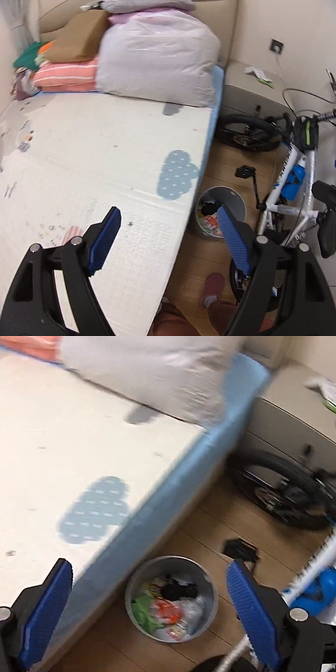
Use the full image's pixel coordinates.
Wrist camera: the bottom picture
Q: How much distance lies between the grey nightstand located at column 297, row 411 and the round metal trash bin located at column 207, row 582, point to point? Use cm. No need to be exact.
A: 57
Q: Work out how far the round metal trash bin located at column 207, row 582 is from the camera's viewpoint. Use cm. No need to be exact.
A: 67
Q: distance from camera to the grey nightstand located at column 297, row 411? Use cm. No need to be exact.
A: 68
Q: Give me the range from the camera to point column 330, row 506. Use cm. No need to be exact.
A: 55
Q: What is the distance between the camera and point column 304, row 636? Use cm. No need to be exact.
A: 7
